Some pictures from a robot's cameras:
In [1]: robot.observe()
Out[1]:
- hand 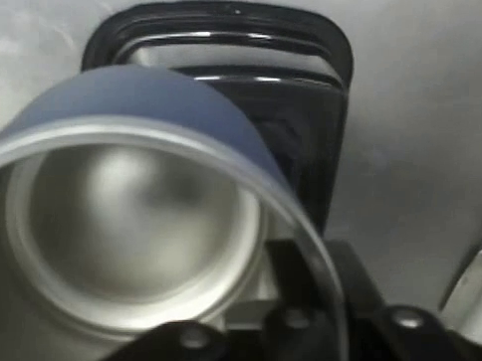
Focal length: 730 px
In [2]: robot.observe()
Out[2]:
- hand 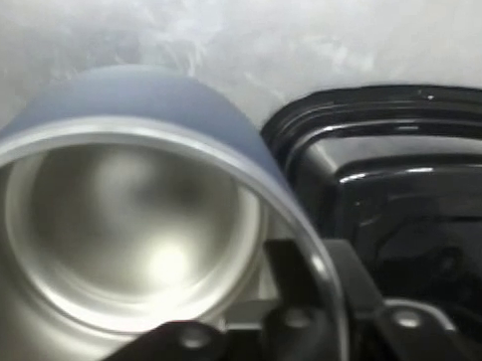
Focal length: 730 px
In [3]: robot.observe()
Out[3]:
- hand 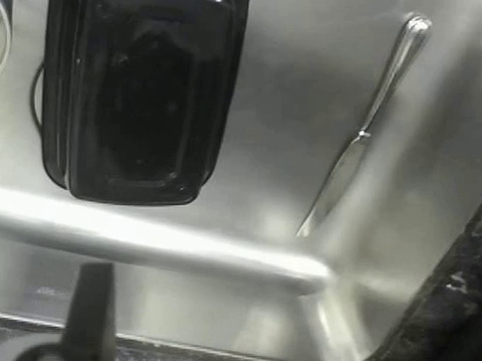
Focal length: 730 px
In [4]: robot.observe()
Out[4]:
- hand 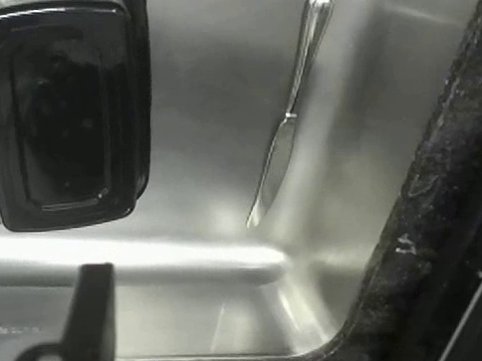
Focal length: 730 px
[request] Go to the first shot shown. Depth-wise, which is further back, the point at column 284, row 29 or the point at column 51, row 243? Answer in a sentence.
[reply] The point at column 284, row 29 is deeper.
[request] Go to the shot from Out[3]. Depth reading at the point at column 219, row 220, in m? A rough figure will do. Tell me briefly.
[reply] Somewhere near 0.70 metres.
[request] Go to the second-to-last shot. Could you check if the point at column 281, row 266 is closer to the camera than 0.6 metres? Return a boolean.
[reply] False
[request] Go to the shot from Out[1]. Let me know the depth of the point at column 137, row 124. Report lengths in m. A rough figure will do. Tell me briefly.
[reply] 0.14 metres from the camera.
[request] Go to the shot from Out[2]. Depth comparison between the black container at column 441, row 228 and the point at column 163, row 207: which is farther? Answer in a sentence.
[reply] The black container at column 441, row 228 is farther.
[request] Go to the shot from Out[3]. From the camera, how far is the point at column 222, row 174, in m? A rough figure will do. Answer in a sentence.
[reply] Its depth is about 0.66 metres.
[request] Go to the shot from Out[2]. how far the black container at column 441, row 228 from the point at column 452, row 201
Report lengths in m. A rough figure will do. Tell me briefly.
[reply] 0.01 metres or so.
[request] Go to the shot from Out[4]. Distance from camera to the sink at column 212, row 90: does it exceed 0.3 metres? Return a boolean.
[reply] True
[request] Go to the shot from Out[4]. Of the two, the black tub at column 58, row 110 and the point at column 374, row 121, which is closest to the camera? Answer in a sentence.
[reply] The black tub at column 58, row 110 is in front.
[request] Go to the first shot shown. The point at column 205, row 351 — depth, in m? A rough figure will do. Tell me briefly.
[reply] Around 0.12 metres.
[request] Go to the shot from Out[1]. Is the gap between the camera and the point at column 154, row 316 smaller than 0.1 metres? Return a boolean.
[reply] False
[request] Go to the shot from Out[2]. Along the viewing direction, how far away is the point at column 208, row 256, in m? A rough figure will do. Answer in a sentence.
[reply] It's about 0.23 metres away.
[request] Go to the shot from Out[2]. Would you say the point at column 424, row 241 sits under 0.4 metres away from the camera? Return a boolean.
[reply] True
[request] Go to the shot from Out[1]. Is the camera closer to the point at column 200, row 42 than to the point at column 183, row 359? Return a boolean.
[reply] False
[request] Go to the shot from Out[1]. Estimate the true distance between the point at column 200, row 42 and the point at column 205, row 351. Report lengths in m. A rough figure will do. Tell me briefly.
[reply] Around 0.25 metres, point to point.
